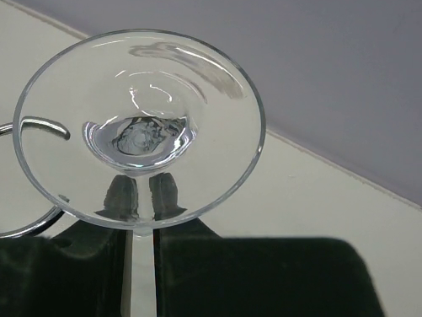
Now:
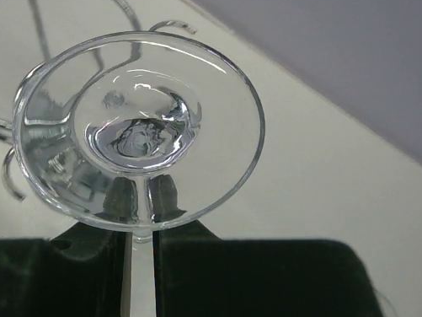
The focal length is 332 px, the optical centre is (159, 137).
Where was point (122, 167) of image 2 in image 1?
moved
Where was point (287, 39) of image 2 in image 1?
[300, 108]
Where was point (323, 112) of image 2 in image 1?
[374, 205]
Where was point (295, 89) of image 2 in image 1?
[324, 175]
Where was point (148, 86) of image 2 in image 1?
moved
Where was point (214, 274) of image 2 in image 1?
on the gripper
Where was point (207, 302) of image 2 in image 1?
on the gripper
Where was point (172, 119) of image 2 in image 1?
moved
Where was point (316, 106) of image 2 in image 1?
[361, 197]
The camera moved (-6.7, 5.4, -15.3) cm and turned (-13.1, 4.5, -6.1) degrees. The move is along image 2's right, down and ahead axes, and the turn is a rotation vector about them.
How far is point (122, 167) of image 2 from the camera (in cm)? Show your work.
Match in image 1: it moved, so can't triangulate
Estimated depth ≈ 11.4 cm
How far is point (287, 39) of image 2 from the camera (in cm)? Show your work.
Match in image 1: (300, 108)
Lens distortion: small
Without the rotation = (300, 108) rotated by (13.1, -4.5, 6.1) degrees = (282, 45)
Parallax in y = 45 - 39 = 6 px, too small to triangulate
Estimated depth ≈ 54.6 cm
